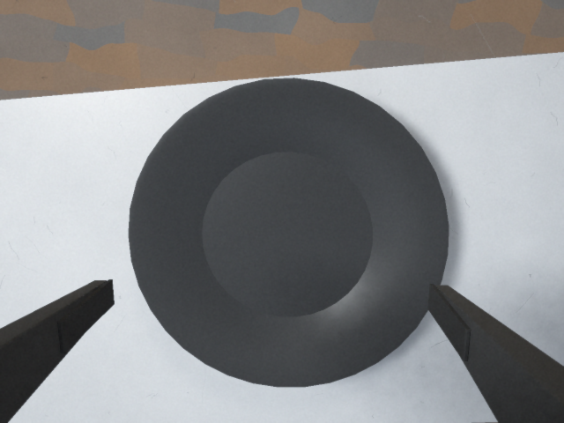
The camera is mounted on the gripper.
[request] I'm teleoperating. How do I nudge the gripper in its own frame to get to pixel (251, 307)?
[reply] 0.016 metres to the left; 0.045 metres down; 0.090 metres forward.
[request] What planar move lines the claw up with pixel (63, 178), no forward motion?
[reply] 0.118 metres to the left; 0.026 metres up.
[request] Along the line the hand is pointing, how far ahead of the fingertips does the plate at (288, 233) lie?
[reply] Around 0.089 metres.
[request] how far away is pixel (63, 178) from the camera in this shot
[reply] Around 0.239 metres.
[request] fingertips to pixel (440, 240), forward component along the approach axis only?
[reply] Around 0.076 metres.
